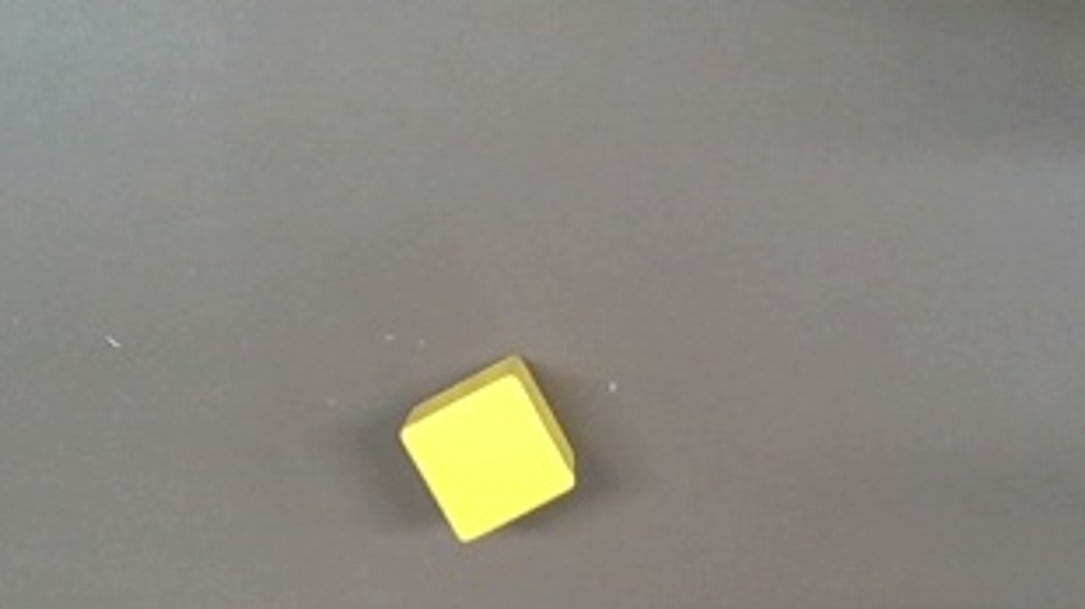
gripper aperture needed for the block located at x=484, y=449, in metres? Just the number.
0.054
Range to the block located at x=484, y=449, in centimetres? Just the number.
49.8
